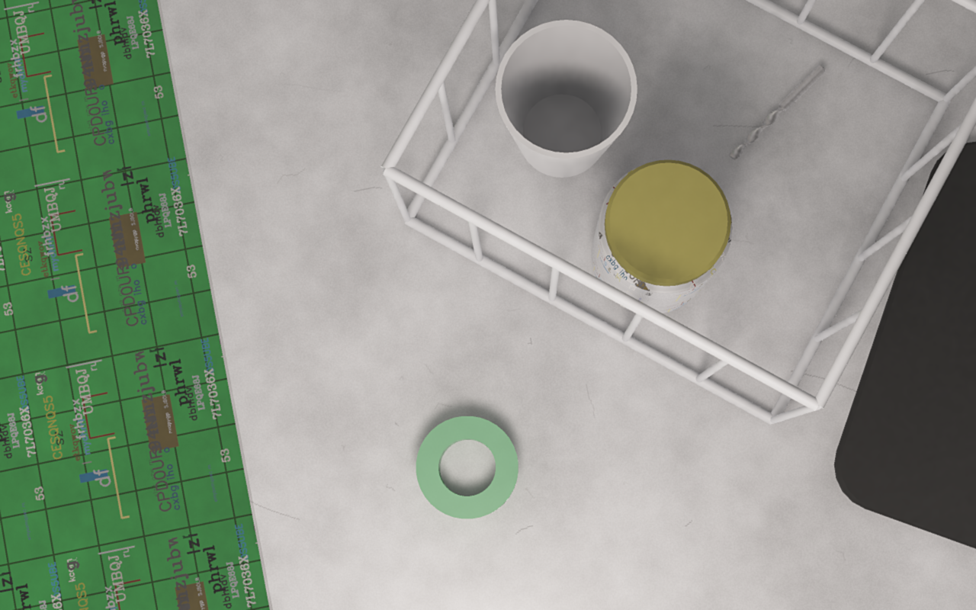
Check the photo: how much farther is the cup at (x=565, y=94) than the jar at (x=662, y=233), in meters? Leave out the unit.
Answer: 0.131
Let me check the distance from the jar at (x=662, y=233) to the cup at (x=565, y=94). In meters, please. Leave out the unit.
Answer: 0.162
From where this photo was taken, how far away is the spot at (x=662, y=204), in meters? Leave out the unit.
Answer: 0.840
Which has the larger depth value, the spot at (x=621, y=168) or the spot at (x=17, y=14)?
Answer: spot at (x=17, y=14)
